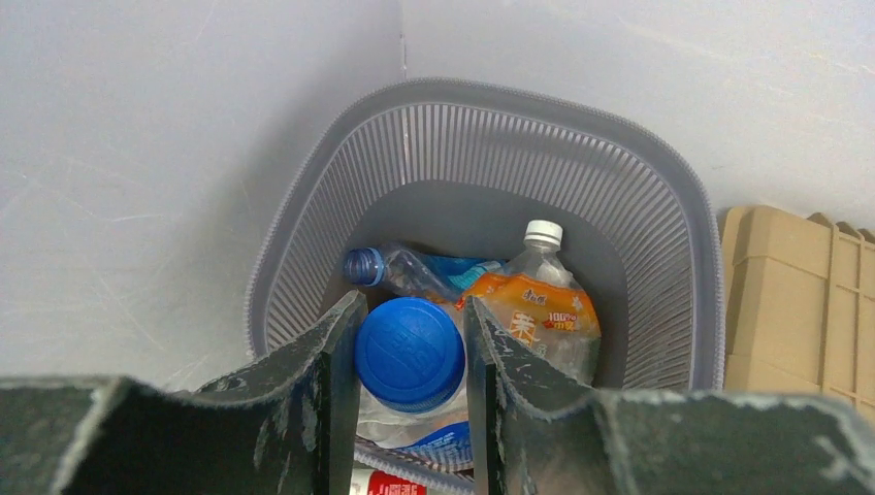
Is the blue cap at <409, 339> narrow enough relative to a 0.06 m gripper opening? Answer yes or no. Answer: yes
To sit in the horizontal centre of the image, should the tan toolbox at <800, 262> move right or left? Answer: left
Direction check: does moving the blue cap at <409, 339> to the tan toolbox at <800, 262> mean going left or right in the image? Answer: right
For moving the tan toolbox at <800, 262> to the blue cap at <409, 339>, state the direction in the image: up or down. Answer: down
Seen from the camera, does the tan toolbox at <800, 262> appear farther or closer than the blue cap at <409, 339>? Answer: farther
